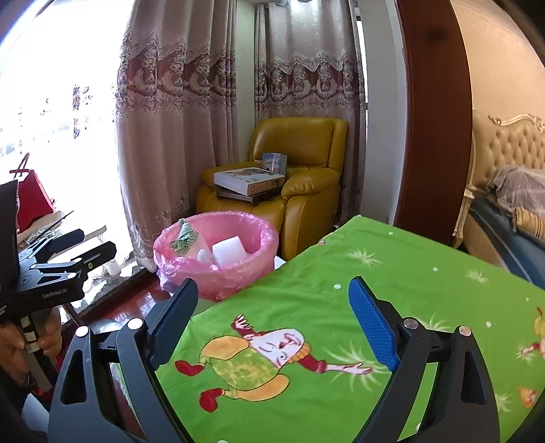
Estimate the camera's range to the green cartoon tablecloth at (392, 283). 0.289 m
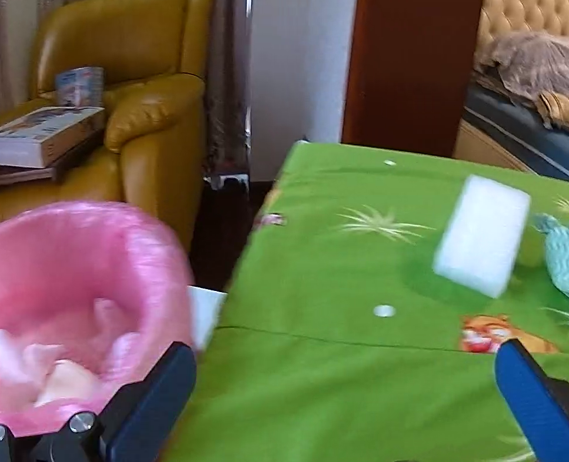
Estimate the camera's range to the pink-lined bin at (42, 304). 0.297 m
